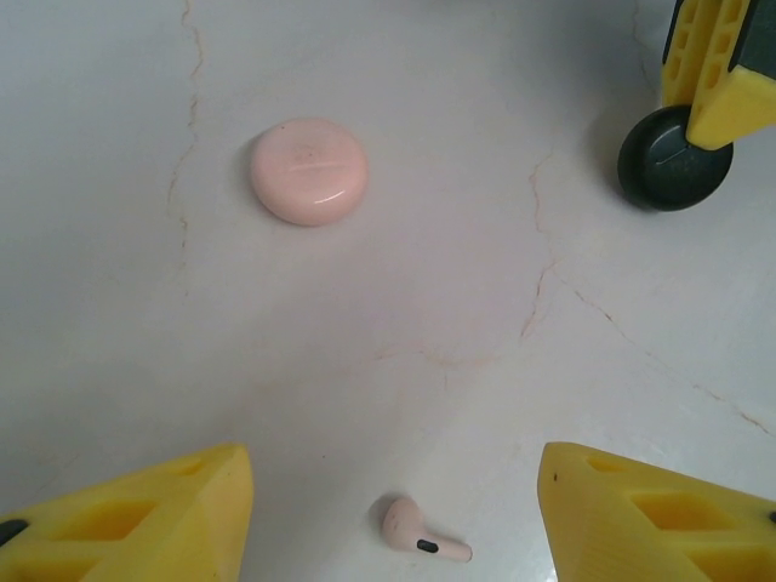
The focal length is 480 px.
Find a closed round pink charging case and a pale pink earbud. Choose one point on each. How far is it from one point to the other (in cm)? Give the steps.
Closed round pink charging case: pixel (307, 172), depth ≈ 19.2 cm
Pale pink earbud: pixel (418, 532), depth ≈ 16.2 cm
Difference in the image plane ≈ 13.7 cm
Depth difference = 19.2 - 16.2 = 3.0 cm
Straight-line distance = sqrt(difference in the image plane^2 + depth difference^2) = sqrt(13.7^2 + 3.0^2) = 14.0 cm
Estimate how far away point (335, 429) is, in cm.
17.7
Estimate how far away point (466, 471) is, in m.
0.179
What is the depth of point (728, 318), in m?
0.226
